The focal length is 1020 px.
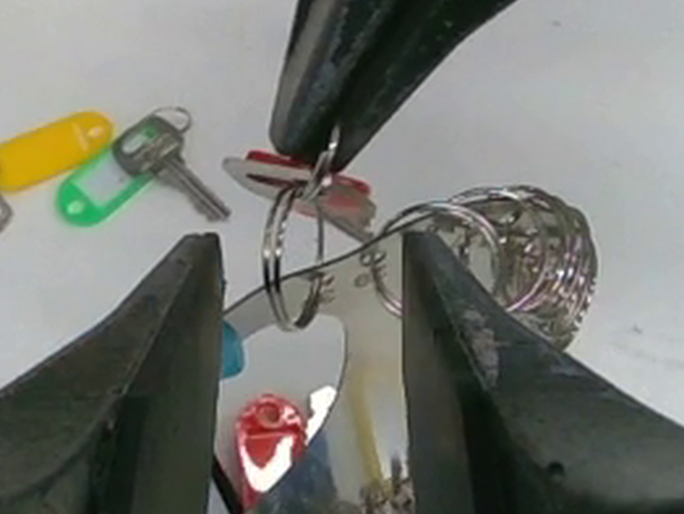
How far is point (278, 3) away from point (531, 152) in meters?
0.119

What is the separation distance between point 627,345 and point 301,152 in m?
0.198

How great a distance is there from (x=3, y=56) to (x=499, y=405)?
13.92 inches

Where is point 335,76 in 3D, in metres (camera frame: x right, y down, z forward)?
(-0.001, -0.025, 0.140)

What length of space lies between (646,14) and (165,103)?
0.610 feet

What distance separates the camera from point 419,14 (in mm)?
129

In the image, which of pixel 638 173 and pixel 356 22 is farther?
pixel 638 173

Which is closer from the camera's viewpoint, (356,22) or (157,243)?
(356,22)

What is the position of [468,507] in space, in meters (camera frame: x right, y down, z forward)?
(0.009, 0.018, 0.079)

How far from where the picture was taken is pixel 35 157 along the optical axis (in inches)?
14.46

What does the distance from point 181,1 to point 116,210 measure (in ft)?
0.319

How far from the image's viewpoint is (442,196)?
35.6cm

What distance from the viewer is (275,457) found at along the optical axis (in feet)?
1.031

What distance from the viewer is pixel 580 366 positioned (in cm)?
9.7

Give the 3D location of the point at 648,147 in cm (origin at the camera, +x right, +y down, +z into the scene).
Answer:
(10.7, -3.9, 35.6)

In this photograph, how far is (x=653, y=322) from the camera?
32.7cm

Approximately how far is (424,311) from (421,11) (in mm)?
39

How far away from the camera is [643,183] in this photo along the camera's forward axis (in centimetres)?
35.0

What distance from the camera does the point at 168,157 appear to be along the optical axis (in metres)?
0.363

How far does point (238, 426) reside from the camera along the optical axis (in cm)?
31.9
